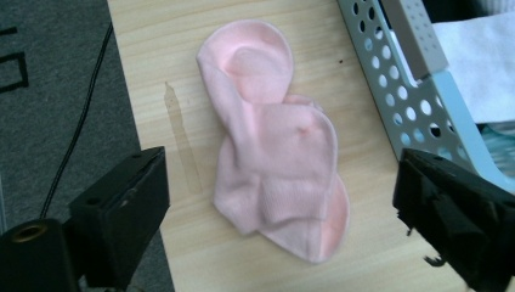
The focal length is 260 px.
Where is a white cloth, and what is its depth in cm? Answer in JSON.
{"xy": [480, 67], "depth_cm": 19.9}
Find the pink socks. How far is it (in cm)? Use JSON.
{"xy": [276, 146], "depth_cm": 18.9}
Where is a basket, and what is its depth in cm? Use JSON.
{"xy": [394, 91], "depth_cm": 18.4}
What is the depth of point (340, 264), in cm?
19.7
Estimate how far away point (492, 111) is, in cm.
19.5
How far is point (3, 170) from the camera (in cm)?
80.2
